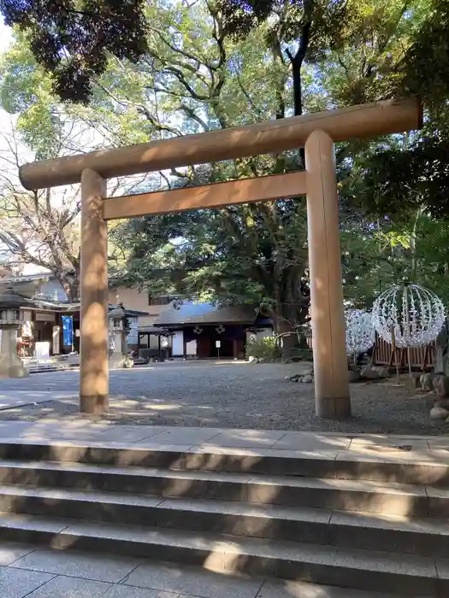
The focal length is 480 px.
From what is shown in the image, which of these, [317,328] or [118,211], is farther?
[118,211]

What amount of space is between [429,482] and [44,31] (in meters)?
8.20

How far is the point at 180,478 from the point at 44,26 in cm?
717

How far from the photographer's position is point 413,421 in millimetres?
6121

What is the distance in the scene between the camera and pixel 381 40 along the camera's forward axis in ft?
36.3

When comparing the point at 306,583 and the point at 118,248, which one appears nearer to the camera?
the point at 306,583

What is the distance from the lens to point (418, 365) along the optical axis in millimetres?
12094

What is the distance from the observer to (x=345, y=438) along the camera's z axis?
5.01 metres

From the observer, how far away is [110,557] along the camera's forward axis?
142 inches

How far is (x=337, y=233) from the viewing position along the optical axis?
633 cm

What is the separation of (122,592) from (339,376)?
12.6 ft

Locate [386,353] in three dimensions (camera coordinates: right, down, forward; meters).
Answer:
(4.76, 1.60, 14.05)

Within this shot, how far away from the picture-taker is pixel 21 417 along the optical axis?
23.2 feet

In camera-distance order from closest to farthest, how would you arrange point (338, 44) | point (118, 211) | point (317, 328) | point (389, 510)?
point (389, 510) < point (317, 328) < point (118, 211) < point (338, 44)

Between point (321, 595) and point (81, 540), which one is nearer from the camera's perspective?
point (321, 595)

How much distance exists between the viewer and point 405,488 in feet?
12.2

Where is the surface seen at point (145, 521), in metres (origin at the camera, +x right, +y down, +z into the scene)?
(-0.64, 1.81, 3.88)

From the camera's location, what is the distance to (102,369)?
7.18 m

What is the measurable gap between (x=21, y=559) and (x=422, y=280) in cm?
959

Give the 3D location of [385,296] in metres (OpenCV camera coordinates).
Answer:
(3.20, -0.04, 9.50)

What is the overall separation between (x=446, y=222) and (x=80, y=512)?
288 inches

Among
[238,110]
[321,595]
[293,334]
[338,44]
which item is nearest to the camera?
[321,595]

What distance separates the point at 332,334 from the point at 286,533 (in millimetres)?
3037
